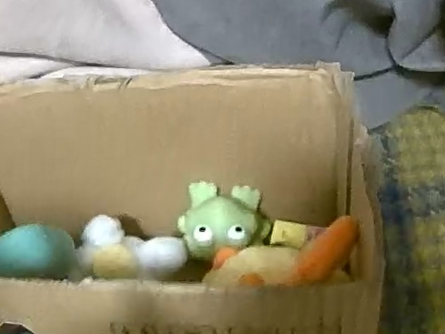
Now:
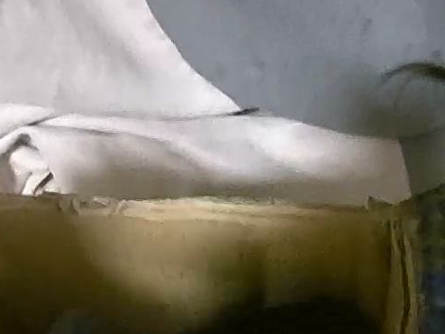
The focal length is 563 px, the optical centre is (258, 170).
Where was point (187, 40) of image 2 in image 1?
[168, 3]
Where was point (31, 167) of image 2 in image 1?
hidden
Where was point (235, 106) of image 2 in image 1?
[205, 59]
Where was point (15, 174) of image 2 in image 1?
hidden
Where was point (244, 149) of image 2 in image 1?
hidden
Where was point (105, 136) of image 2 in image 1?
hidden
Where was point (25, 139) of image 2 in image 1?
hidden
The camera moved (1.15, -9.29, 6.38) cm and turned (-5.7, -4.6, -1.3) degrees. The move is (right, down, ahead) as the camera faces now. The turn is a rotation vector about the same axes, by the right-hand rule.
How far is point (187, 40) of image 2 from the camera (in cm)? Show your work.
Same point in image 1: (168, 3)
Lens distortion: too large to triangulate
Depth ≈ 35.8 cm
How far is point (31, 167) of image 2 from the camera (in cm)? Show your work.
Same point in image 1: hidden, so can't triangulate
Depth ≈ 41.9 cm
